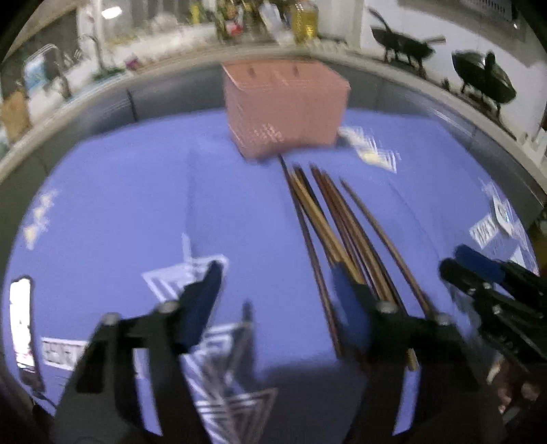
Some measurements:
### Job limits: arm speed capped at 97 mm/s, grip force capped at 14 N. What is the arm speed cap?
97 mm/s

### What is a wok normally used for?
It is normally used for frying or stir-frying food.

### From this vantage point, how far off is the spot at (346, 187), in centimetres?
26.1 centimeters

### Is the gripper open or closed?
The gripper is open.

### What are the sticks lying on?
A blue patterned cloth on a table

